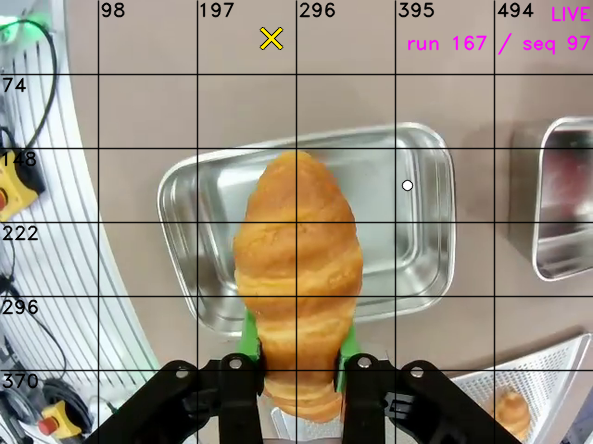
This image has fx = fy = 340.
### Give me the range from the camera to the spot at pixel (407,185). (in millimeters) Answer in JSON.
{"value_mm": 242}

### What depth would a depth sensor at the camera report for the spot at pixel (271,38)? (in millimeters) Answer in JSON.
{"value_mm": 214}

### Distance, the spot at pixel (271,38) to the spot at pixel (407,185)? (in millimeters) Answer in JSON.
{"value_mm": 147}

